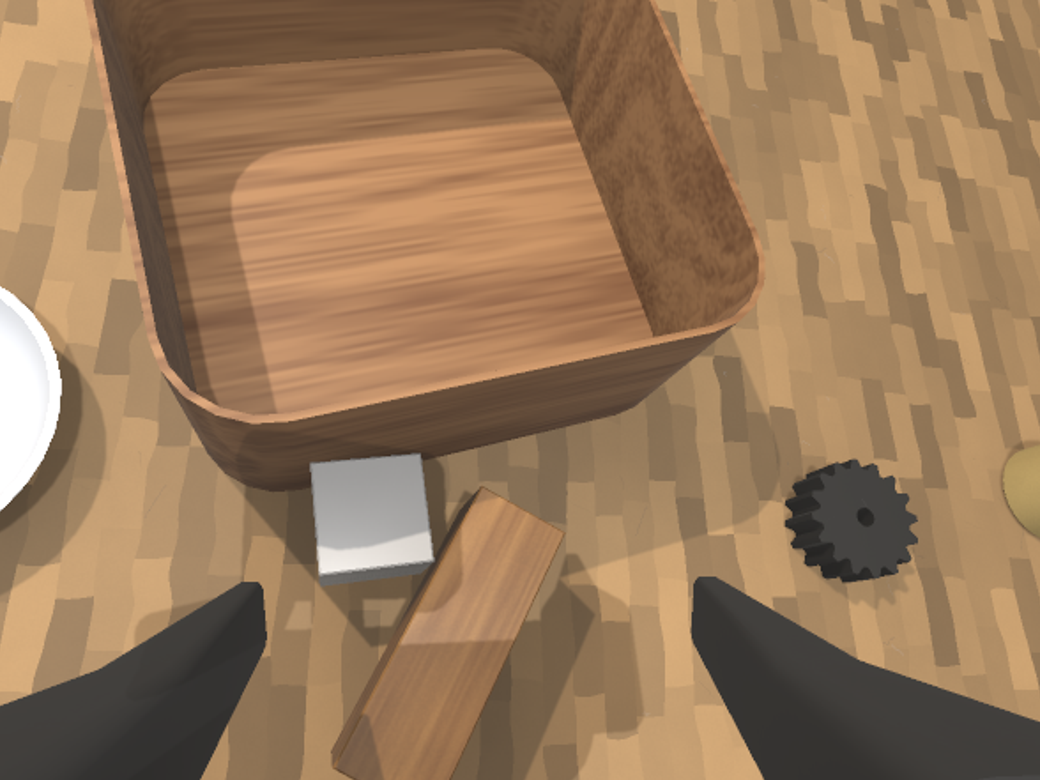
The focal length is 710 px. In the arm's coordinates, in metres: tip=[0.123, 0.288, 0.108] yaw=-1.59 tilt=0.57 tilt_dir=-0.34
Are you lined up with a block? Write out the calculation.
Block: pixel (446, 653)
Going straight down, the gripper lands at: (440, 622)
Offset right in the image ~ 0.001 m
Offset up in the image ~ -0.008 m
Image right, in the arm's axes = (cos(yaw), sin(yaw)) = (cos(-1.59), sin(-1.59)) = (-0.019, -1.000)
Image up, in the arm's axes = (-sin(yaw), cos(yaw)) = (1.000, -0.019)
Move = offset right * image right + offset up * image up = 0.001 * (-0.019, -1.000) + (-0.008) * (1.000, -0.019) = (-0.008, -0.001) m
Target = tip + move = (0.123, 0.288) + (-0.008, -0.001) = (0.115, 0.287) m
Length of the move = sqrt((-0.008)**2 + (-0.001)**2) = 0.008 m
Lined up (within 0.02 m)? 0.008 < 0.02, so yes
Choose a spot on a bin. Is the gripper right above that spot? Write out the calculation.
Bin: pixel (414, 218)
Going straight down, the gripper lands at: (440, 622)
Offset right in the image ~ -0.006 m
Offset up in the image ~ 0.149 m
Image right, in the arm's axes = (cos(yaw), sin(yaw)) = (cos(-1.59), sin(-1.59)) = (-0.019, -1.000)
Image up, in the arm's axes = (-sin(yaw), cos(yaw)) = (1.000, -0.019)
Move = offset right * image right + offset up * image up = -0.006 * (-0.019, -1.000) + 0.149 * (1.000, -0.019) = (0.149, 0.003) m
Target = tip + move = (0.123, 0.288) + (0.149, 0.003) = (0.272, 0.291) m
Length of the move = sqrt(0.149**2 + 0.003**2) = 0.149 m
Lined up (within 0.02 m)? 0.149 >= 0.02, so no
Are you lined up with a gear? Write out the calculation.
Gear: pixel (851, 522)
Going straight down, the gripper lands at: (440, 622)
Offset right in the image ~ 0.149 m
Offset up in the image ~ 0.035 m
Image right, in the arm's axes = (cos(yaw), sin(yaw)) = (cos(-1.59), sin(-1.59)) = (-0.019, -1.000)
Image up, in the arm's axes = (-sin(yaw), cos(yaw)) = (1.000, -0.019)
Move = offset right * image right + offset up * image up = 0.149 * (-0.019, -1.000) + 0.035 * (1.000, -0.019) = (0.032, -0.150) m
Target = tip + move = (0.123, 0.288) + (0.032, -0.150) = (0.155, 0.138) m
Length of the move = sqrt(0.032**2 + (-0.150)**2) = 0.153 m
Lined up (within 0.02 m)? 0.153 >= 0.02, so no
